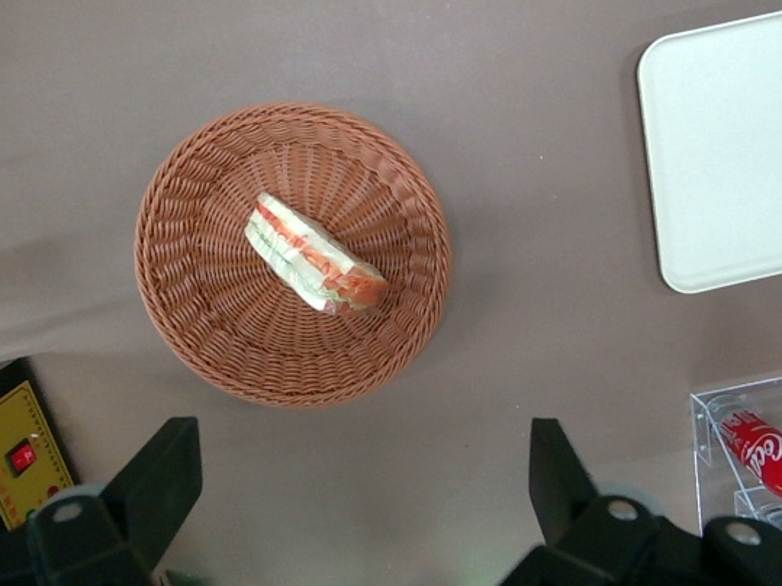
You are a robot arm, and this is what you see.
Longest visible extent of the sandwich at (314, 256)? ~14.1cm
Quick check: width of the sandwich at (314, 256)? ~5.3cm
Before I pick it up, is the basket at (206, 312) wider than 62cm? no
